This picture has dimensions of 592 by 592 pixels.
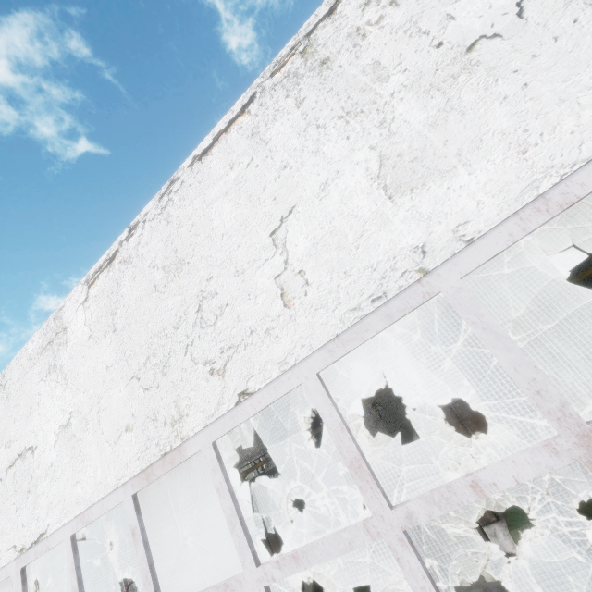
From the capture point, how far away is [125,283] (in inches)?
149

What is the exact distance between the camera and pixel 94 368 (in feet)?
12.6

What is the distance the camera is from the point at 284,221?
109 inches

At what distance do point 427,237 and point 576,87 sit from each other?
1.23 metres

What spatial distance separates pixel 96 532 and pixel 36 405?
11.8 m

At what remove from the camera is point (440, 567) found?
802cm

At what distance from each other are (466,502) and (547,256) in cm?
1967

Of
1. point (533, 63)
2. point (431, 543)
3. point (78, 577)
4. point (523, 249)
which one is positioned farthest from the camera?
point (523, 249)

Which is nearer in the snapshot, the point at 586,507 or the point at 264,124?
the point at 264,124

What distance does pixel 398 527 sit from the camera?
6.56 ft

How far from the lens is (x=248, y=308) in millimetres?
2814

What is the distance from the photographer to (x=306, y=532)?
8.81m

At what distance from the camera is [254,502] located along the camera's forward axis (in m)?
9.74

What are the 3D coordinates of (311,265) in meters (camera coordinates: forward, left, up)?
(2.56, -0.13, 0.26)

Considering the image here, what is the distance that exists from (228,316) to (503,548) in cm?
852

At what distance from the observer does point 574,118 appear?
184cm

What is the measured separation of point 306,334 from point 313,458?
13075mm

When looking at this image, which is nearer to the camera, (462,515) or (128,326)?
(128,326)

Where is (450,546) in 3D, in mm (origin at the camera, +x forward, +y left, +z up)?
(8648, -4527, -7311)

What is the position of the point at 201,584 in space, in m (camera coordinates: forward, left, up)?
(13.77, 4.41, -13.41)

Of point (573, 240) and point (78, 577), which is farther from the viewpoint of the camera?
point (573, 240)

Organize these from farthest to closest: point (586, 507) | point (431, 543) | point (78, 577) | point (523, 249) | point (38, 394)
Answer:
point (523, 249), point (431, 543), point (586, 507), point (38, 394), point (78, 577)

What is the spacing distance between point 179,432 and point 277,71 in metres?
3.84
